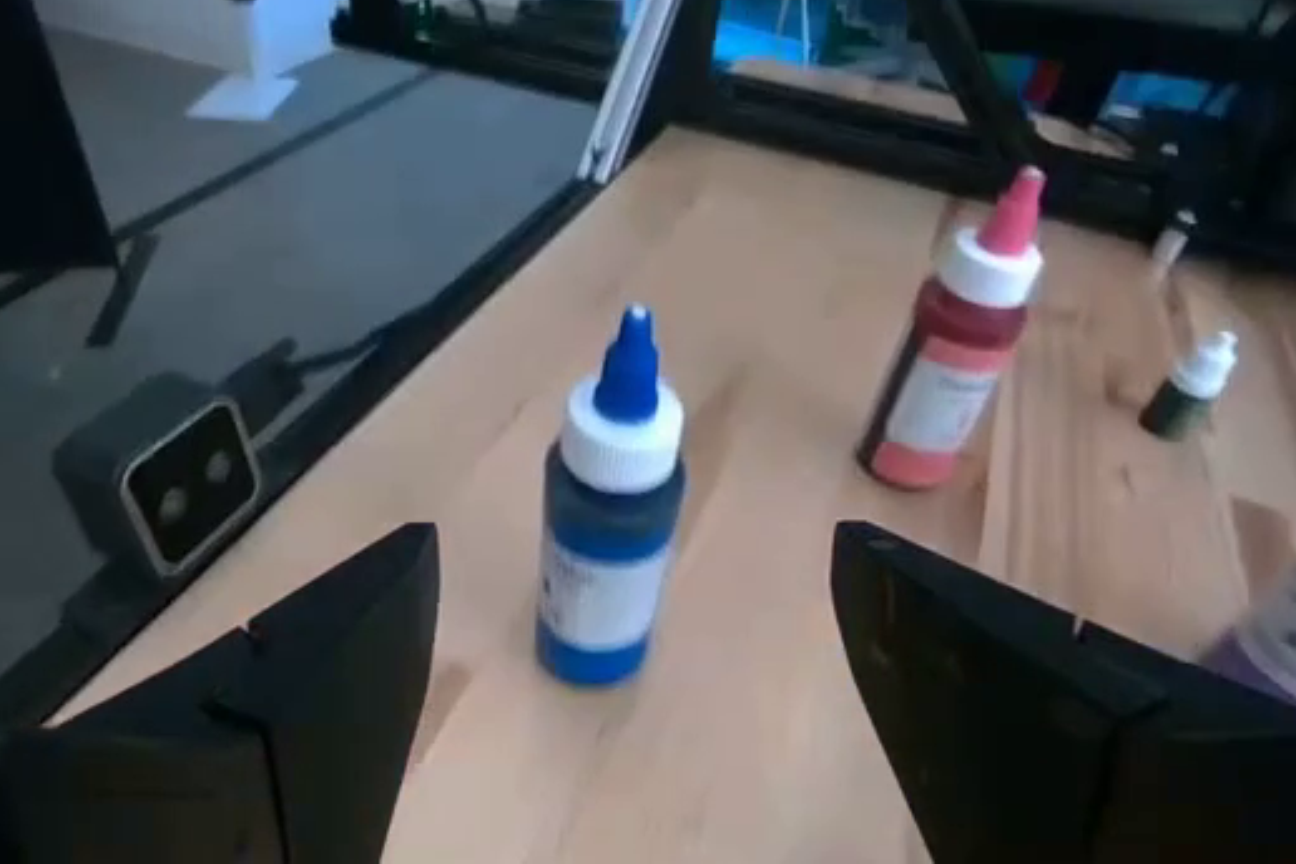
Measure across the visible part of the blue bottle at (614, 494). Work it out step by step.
True size ≈ 3.4 cm
Endpoints: (542, 491), (683, 498)
Size in pixels = √((683 - 542)² + (498 - 491)²) = 141 px
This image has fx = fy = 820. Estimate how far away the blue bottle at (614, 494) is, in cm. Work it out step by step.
Distance from the camera = focal length × true size / size in pixels = 820 × 3.4 / 141 = 19.8 cm
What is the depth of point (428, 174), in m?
2.293
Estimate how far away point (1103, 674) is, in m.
0.064
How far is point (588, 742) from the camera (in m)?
0.222
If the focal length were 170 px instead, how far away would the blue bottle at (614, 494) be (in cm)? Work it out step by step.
Distance from the camera = focal length × true size / size in pixels = 170 × 3.4 / 141 = 4.1 cm
